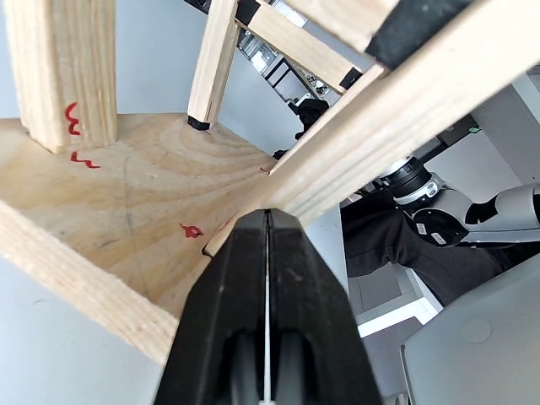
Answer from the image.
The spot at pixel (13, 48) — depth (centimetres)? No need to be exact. 10
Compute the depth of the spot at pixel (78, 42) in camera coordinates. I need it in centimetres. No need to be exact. 11
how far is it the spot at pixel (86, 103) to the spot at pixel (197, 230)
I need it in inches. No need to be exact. 3
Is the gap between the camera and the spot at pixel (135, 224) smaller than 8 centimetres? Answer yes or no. no
